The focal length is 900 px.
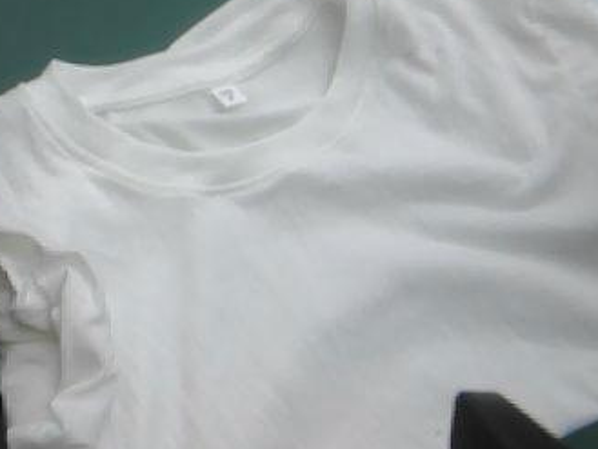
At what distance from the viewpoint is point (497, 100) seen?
50.3 centimetres

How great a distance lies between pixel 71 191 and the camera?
1.421ft

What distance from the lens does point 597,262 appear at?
48.6 centimetres

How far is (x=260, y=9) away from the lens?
49.7cm

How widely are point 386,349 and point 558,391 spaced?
8.8cm

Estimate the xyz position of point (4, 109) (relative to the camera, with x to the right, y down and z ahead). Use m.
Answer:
(-0.146, -0.057, 0.436)

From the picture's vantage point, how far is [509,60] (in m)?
0.514

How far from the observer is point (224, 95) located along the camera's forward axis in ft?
1.544

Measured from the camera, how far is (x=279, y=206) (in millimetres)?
459

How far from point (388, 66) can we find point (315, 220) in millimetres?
100

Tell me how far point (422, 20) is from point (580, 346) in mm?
193

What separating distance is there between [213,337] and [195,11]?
0.611ft

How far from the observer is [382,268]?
45.9 cm

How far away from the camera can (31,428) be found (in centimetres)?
36.8

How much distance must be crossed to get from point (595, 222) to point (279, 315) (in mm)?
179

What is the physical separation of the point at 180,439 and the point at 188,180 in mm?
128

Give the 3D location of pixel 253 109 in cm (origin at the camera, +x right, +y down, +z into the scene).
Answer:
(-2.4, -6.1, 47.2)

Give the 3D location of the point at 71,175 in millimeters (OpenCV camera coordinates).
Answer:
(-112, -24, 436)

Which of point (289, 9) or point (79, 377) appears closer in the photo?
point (79, 377)
